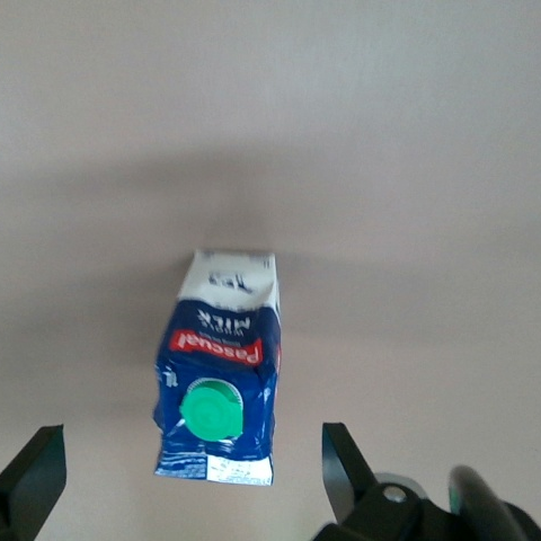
Question: How much is the width of the green cap? Report lengths in m.
Answer: About 0.035 m

